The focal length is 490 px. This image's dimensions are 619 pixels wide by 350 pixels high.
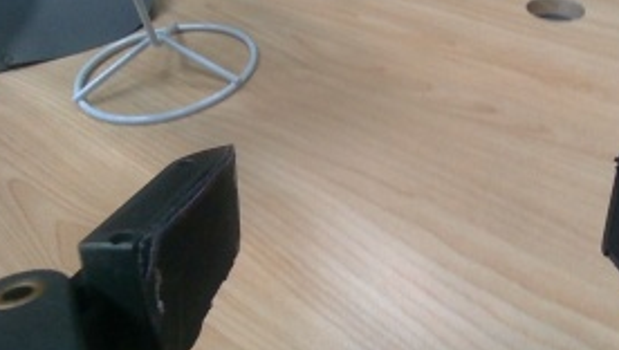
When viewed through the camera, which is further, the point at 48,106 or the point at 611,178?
the point at 48,106

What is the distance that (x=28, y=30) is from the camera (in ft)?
1.407

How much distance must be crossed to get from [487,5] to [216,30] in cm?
24.2

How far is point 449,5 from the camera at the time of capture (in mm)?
425

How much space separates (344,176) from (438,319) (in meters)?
0.103

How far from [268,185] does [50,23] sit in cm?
27.8

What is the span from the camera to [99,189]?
305mm

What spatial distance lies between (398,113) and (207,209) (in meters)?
0.251

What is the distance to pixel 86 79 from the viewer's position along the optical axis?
40.0 cm

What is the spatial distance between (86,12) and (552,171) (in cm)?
40.3

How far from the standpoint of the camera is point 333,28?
0.416 m

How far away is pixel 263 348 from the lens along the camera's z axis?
21.5 centimetres

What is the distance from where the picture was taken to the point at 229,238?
0.095 metres

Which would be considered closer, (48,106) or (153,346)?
(153,346)

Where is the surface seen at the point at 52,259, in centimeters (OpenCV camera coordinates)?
(-12.9, 4.3, 26.9)

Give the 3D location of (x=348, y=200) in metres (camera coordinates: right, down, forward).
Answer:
(0.022, 0.014, 0.269)

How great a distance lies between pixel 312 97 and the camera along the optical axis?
0.346 meters

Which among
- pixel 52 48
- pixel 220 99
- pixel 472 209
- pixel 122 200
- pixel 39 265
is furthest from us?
pixel 52 48

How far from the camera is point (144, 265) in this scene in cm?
6.7

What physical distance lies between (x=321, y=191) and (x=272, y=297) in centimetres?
6.9

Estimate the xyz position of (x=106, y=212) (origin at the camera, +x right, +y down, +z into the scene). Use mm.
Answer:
(-112, 20, 290)

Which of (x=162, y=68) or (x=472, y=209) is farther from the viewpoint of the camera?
(x=162, y=68)

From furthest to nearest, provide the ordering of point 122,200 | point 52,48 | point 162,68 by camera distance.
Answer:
point 52,48 > point 162,68 > point 122,200
